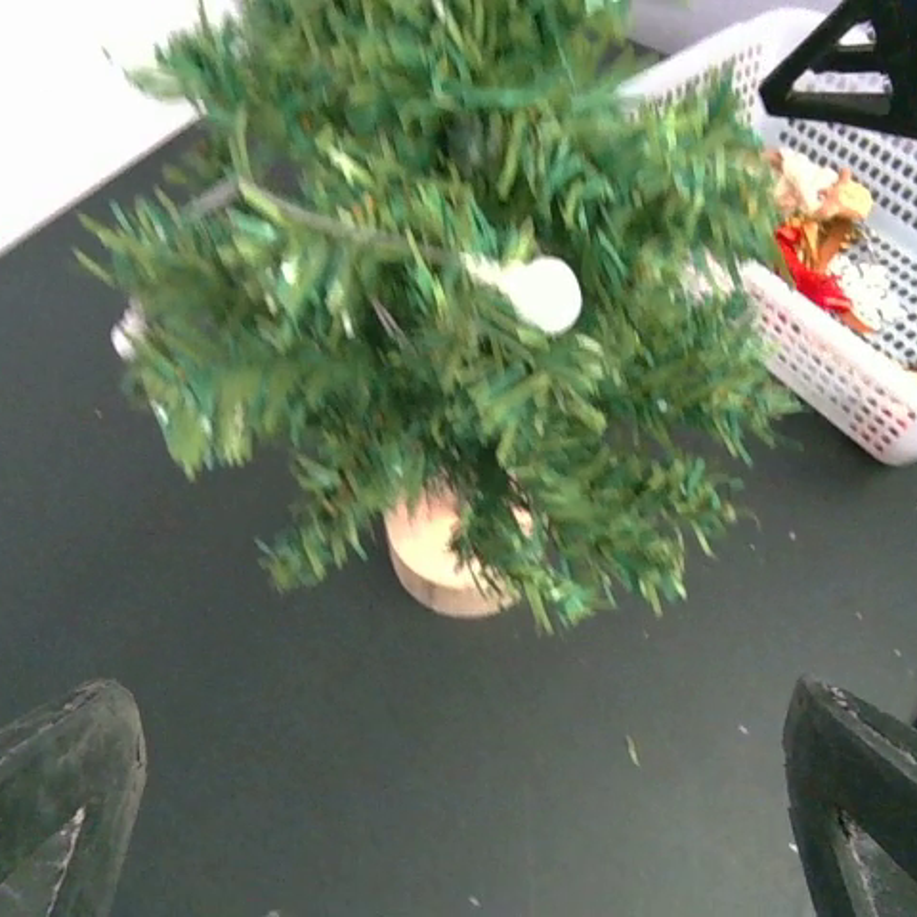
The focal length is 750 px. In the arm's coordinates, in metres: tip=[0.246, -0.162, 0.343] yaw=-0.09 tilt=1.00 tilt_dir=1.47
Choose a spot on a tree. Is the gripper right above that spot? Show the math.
Tree: at (327, 319)
Spot straight below the gripper: (453, 874)
Error right in the picture ≈ -0.036 m
Error up in the picture ≈ 0.109 m
Picture right, in the arm's axes = (cos(yaw), sin(yaw)) = (cos(-0.09), sin(-0.09)) = (0.996, -0.090)
Picture up, in the arm's axes = (-sin(yaw), cos(yaw)) = (0.090, 0.996)
Move = error right · picture right + error up · picture up = -0.036 · (0.996, -0.090) + 0.109 · (0.090, 0.996) = (-0.026, 0.112) m
Goal = tip + move = (0.246, -0.162) + (-0.026, 0.112) = (0.220, -0.050) m
Length of the move = √((-0.026)² + 0.112²) = 0.115 m
Lined up (within 0.02 m)? 0.115 ≥ 0.02, so no
